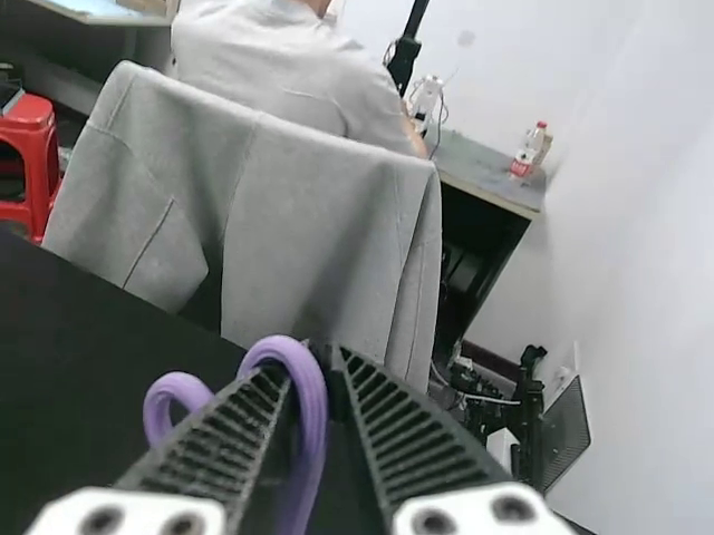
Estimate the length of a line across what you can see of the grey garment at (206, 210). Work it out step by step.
Real size ~ 56.5 cm
Opposite edges: (69, 165), (437, 288)
Size in pixels = sqrt((437 - 69)**2 + (288 - 165)**2) = 388 px
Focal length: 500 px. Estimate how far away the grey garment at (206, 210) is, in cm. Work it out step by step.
Depth = focal length * real size / size in pixels = 500 * 56.5 / 388 = 72.8 cm
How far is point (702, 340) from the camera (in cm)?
95.6
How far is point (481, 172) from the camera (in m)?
1.733
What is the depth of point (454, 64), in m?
1.872
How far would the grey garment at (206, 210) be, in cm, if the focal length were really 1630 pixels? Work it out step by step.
Depth = focal length * real size / size in pixels = 1630 * 56.5 / 388 = 237.4 cm
